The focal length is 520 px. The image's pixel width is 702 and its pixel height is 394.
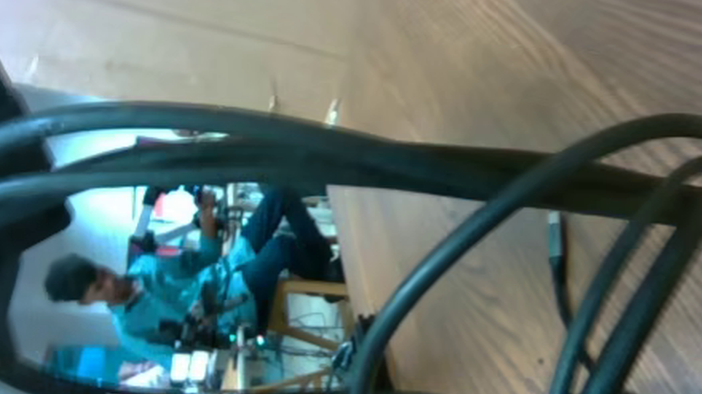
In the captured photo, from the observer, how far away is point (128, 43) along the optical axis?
0.793 meters

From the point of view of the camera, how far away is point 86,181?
0.087 metres

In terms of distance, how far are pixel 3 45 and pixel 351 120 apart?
498mm

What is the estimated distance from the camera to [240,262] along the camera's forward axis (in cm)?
207.8

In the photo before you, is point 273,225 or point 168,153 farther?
point 273,225

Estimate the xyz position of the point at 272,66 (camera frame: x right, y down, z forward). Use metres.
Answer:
(-0.123, -0.207, 0.847)

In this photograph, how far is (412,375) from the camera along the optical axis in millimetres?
478

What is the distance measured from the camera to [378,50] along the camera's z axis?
702 millimetres

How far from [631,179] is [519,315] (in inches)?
10.79

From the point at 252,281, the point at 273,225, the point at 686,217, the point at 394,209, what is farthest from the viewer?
the point at 273,225

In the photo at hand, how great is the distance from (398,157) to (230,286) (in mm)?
2025

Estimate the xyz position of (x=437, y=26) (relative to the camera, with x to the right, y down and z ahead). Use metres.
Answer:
(0.088, -0.171, 0.525)

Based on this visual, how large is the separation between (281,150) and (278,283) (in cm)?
205.5

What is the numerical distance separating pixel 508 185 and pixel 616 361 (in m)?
0.030

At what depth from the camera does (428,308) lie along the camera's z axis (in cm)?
46.5

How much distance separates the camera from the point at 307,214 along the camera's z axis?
226.4 cm

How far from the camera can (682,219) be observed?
0.079m

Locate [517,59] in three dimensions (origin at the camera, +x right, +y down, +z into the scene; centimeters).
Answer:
(12.3, -10.1, 37.8)

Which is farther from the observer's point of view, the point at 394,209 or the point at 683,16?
the point at 394,209

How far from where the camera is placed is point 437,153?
0.271ft

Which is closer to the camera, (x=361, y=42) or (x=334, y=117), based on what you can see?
(x=361, y=42)

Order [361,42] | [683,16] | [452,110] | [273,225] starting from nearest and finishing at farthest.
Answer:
[683,16] < [452,110] < [361,42] < [273,225]

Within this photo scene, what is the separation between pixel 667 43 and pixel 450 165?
0.232 m
